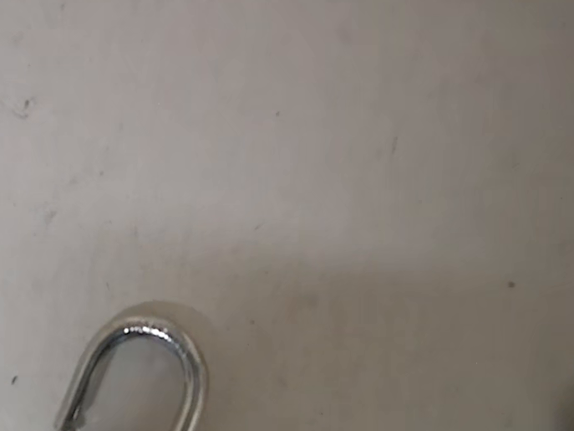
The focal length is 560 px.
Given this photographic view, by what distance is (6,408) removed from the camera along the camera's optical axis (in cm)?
10.1

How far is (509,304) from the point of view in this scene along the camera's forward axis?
12.1 cm

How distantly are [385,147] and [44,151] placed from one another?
0.220ft

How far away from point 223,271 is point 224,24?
46 mm

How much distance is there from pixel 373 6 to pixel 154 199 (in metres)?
0.054

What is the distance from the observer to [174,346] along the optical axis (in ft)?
0.354

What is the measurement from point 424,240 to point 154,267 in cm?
5.2

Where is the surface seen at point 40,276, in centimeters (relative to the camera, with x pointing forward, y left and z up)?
(10.5, 4.9, -1.1)

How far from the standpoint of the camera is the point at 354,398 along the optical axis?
0.374 feet

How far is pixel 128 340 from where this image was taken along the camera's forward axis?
0.107m

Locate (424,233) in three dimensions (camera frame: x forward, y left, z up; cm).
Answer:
(12.0, -2.4, -0.4)

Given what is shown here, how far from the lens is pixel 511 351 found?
0.120 m

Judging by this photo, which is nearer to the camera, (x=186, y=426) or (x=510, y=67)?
(x=186, y=426)

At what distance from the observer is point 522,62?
0.418 ft

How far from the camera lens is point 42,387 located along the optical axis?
103 mm

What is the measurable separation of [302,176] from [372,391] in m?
0.042

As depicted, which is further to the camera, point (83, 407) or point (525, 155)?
point (525, 155)

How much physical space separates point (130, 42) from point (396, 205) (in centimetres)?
6.0

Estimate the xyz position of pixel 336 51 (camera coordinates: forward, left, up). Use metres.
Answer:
(0.122, -0.008, 0.029)

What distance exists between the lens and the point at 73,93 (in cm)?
11.1
